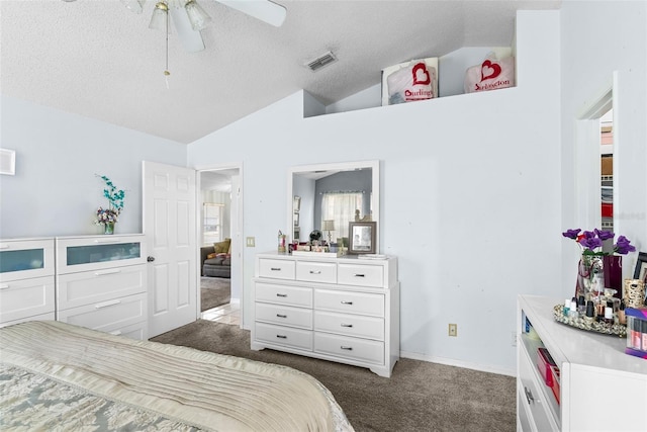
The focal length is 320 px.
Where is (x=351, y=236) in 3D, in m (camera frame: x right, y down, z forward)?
(0.27, 0.19, 3.03)

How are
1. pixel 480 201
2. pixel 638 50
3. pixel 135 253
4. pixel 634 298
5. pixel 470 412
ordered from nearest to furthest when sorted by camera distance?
1. pixel 634 298
2. pixel 638 50
3. pixel 470 412
4. pixel 480 201
5. pixel 135 253

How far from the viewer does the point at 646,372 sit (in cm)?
83

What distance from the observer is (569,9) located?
85.9 inches

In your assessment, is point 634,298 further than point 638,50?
No

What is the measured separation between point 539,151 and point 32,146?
413 centimetres

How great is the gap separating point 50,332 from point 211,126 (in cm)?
266

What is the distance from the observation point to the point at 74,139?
292 centimetres

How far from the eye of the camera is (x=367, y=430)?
1.90 metres

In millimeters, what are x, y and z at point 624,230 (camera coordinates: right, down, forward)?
(1335, 63, 1399)

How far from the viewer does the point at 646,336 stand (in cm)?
90

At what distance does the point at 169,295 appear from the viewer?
11.9 ft

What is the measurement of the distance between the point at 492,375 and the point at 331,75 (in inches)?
121

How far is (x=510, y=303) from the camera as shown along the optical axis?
2.57 meters

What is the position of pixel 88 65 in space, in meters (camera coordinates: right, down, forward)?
(-1.76, -1.13, 2.36)

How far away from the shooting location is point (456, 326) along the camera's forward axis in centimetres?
273

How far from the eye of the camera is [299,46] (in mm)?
2666

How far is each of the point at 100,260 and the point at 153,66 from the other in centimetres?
176

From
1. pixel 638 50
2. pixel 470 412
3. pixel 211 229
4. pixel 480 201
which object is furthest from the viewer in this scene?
pixel 211 229

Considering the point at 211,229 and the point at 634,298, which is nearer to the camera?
the point at 634,298

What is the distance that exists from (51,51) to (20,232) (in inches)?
56.5

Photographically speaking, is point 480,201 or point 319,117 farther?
point 319,117

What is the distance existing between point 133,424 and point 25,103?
2.92 metres
